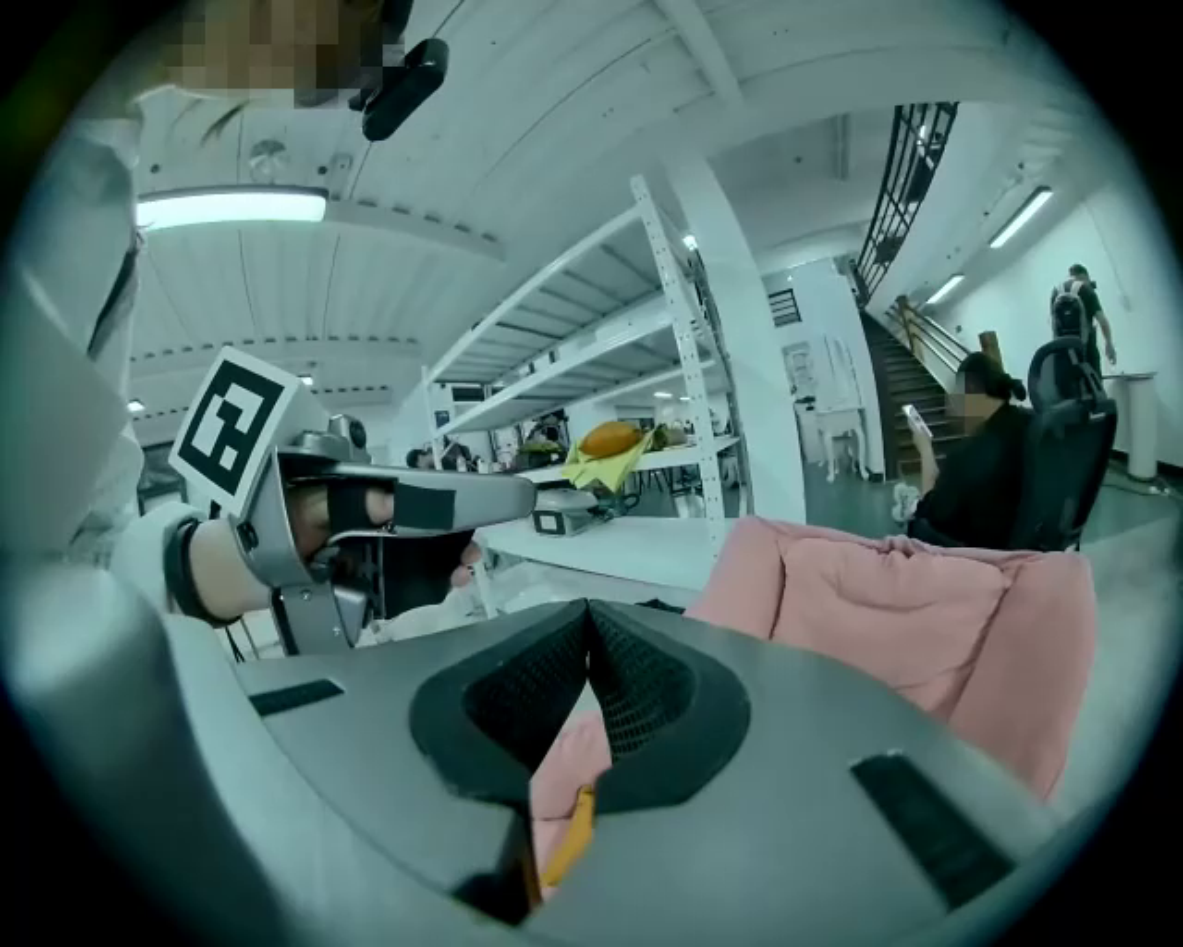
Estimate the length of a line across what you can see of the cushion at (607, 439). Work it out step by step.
Real span ≈ 19.5 cm
Edge pixels: (583, 452), (634, 426)
Span in the image = √((634 - 583)² + (452 - 426)²) = 57 px
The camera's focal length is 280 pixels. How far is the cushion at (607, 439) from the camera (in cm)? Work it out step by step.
Distance from the camera = focal length × real span / span in the image = 280 × 19.5 / 57 = 95.8 cm
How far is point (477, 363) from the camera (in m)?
1.777
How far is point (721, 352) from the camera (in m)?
1.113
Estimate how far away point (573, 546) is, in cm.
135.5
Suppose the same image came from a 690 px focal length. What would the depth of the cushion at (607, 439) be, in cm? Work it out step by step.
Distance from the camera = focal length × real span / span in the image = 690 × 19.5 / 57 = 236.1 cm
